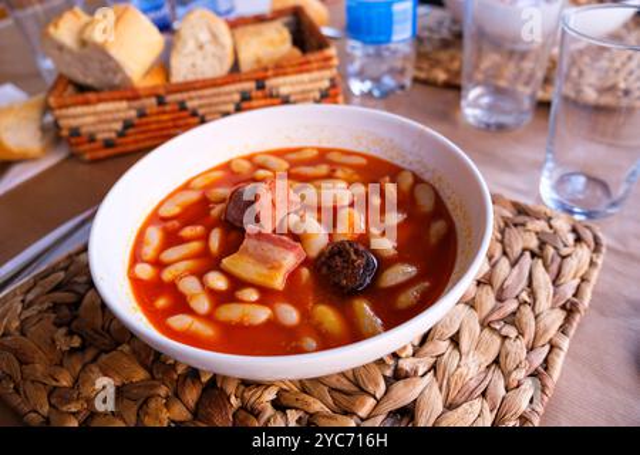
Q: If I'm looking through this camera, how far away is the wicker bread basket?
A: 59.3 cm
Q: Work out how long the pork belly slice at (265, 259) is.
A: 4.3 cm
Q: The white bean at (243, 313) and the crusty bread roll at (103, 47): which is further from the camera?
A: the crusty bread roll
Q: How much does the white bean at (243, 313) measure along its longest side?
A: 2.8 cm
